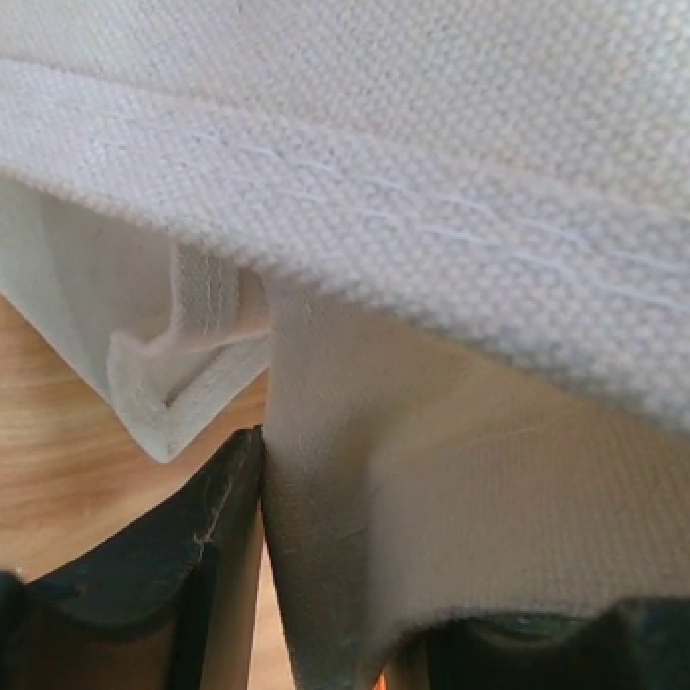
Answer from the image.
How far to the side of the end effector does the fabric at pixel (602, 135) lie in cm?

Right by 2.4 cm

In this picture, how far from the camera is the fabric at pixel (602, 135) in cm?

Roughly 6.2 cm

